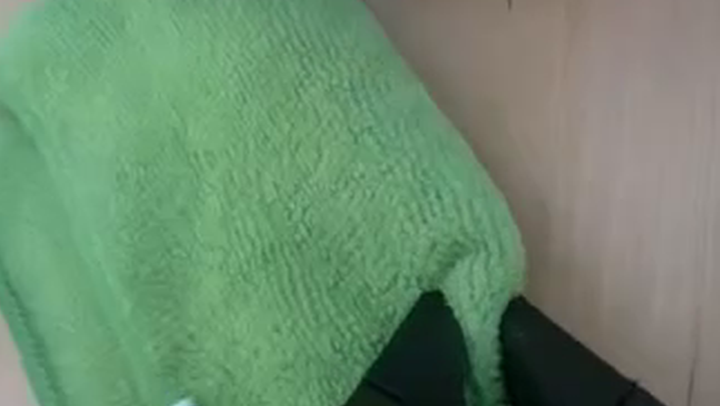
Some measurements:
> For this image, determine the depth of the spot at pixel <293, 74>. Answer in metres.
0.142 metres.
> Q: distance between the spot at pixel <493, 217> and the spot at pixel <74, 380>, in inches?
3.9 inches.
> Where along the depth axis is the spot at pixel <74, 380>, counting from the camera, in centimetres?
15.9 centimetres.
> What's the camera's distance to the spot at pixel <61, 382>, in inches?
6.3 inches.
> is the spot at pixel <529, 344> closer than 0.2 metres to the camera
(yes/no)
Yes.
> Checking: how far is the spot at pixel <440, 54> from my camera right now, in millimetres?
150 millimetres.
